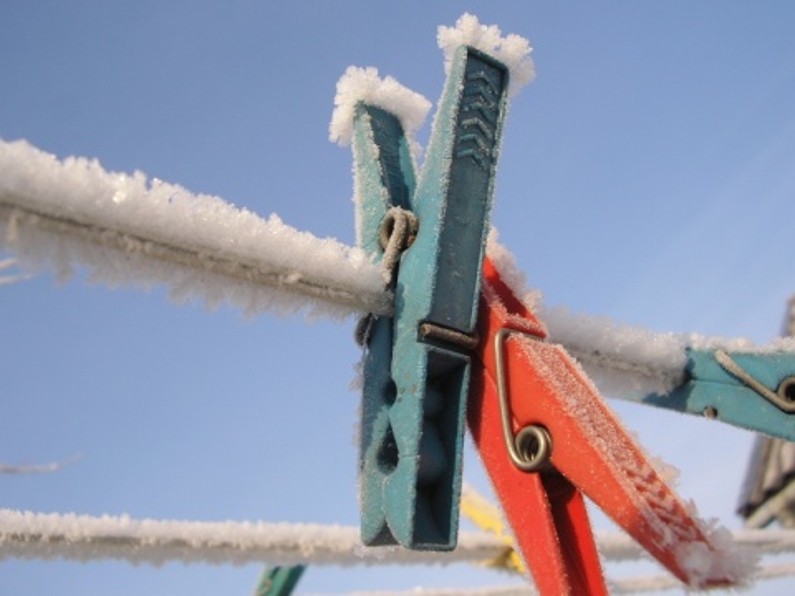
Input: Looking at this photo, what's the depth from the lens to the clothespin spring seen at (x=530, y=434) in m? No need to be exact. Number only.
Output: 0.16
